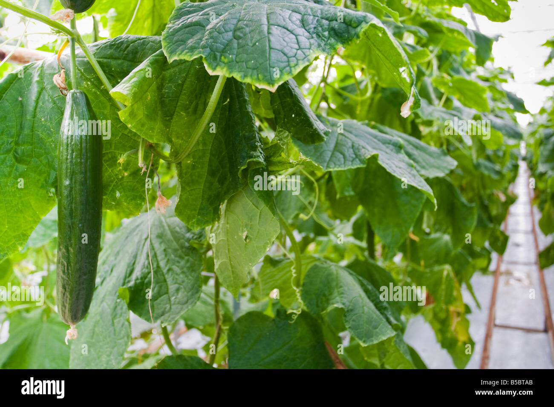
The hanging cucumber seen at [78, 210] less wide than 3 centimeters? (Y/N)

N.

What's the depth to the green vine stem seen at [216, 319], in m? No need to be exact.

I'd estimate 1.09 meters.

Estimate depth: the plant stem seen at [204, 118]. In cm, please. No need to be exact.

73 centimeters.

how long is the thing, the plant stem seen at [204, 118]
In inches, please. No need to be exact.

I make the plant stem seen at [204, 118] about 5 inches.

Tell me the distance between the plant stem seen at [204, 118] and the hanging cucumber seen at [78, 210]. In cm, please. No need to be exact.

18 centimeters

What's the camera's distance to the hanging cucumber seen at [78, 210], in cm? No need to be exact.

That's 67 centimeters.

